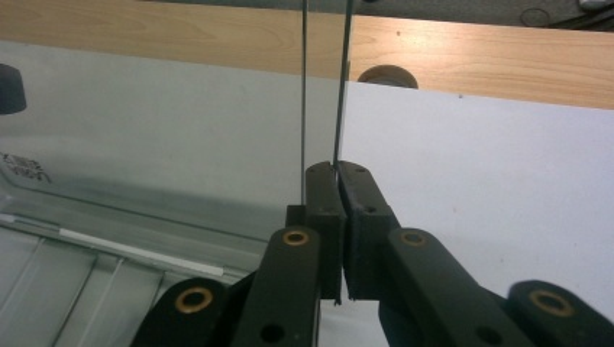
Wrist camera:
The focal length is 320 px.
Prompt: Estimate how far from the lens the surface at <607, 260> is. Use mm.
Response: Looks like 166 mm.

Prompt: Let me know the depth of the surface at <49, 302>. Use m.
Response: I'd estimate 0.184 m.

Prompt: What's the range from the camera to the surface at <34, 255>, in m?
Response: 0.202 m or so.

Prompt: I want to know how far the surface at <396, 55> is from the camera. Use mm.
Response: Roughly 273 mm from the viewpoint.

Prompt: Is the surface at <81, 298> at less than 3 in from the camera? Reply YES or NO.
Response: NO

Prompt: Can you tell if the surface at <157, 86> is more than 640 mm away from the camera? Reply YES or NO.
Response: NO

